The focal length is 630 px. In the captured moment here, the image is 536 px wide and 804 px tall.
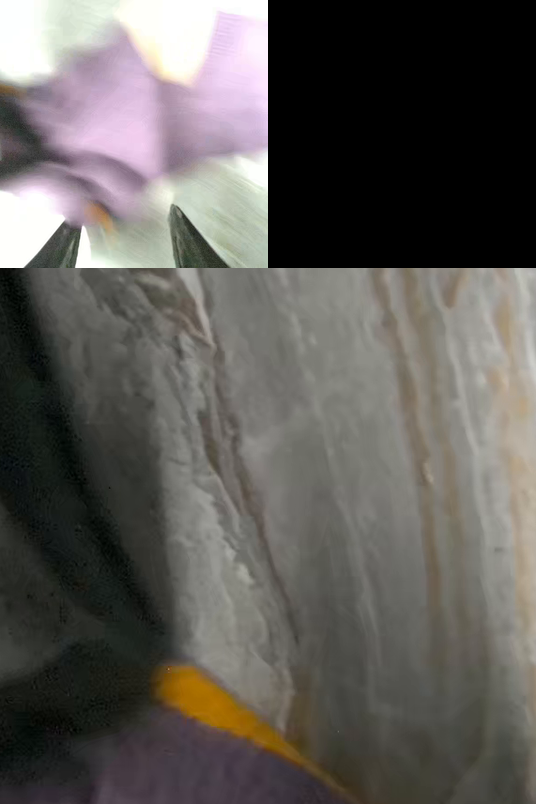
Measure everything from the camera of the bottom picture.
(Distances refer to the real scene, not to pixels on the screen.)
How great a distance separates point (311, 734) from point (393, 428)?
0.150 ft

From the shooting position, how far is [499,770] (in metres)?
0.08

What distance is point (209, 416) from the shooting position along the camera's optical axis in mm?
105

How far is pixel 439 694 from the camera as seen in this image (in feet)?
0.28

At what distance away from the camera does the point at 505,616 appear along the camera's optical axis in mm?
82

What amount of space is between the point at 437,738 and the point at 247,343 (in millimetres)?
63

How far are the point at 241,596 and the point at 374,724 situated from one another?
0.094 ft

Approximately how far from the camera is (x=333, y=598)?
0.312ft

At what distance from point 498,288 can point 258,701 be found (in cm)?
6.7

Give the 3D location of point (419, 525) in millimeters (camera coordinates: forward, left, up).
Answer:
(88, -22, 1)

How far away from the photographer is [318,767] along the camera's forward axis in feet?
0.32

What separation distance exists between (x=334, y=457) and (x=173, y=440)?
29mm

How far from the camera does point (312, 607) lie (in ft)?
0.32

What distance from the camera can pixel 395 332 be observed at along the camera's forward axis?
8.9cm

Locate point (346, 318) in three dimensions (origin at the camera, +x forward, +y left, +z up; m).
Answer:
(0.093, -0.012, 0.029)

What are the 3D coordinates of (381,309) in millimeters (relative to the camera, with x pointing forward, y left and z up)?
(90, -17, 30)

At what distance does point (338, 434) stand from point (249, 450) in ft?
0.05

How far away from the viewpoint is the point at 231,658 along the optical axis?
105 millimetres
